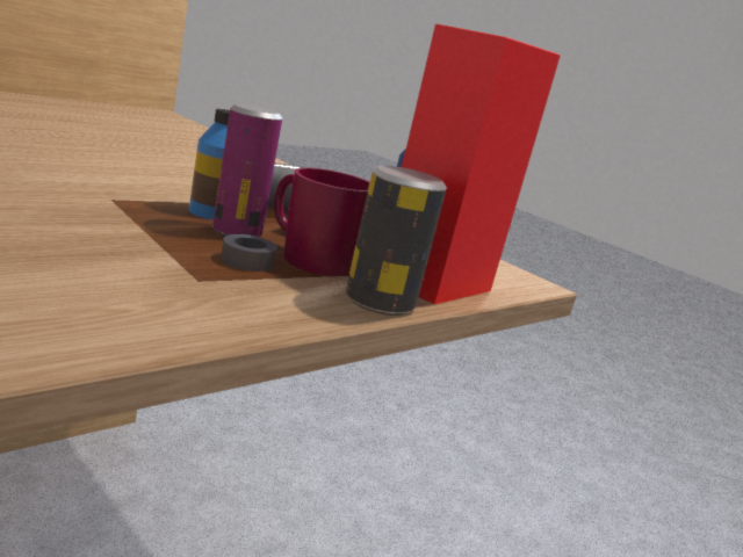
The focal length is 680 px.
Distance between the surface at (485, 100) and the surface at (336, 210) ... 169 millimetres
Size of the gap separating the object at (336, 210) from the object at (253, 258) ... 16 millimetres
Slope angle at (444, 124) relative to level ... 90°
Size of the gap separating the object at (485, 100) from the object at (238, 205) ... 133 millimetres
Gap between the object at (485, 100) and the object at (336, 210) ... 18 millimetres
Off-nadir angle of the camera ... 72°
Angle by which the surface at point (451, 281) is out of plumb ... 0°
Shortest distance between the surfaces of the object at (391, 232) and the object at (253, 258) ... 77 millimetres
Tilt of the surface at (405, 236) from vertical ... 0°
